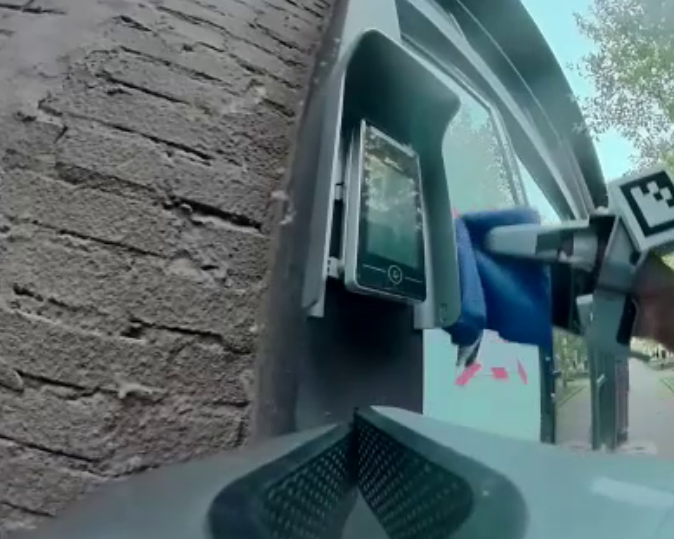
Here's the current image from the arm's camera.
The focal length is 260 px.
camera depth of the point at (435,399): 0.460 meters
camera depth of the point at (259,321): 0.267 meters
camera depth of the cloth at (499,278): 0.214 meters
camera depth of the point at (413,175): 0.234 meters
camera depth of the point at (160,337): 0.215 meters
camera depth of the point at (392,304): 0.216 meters
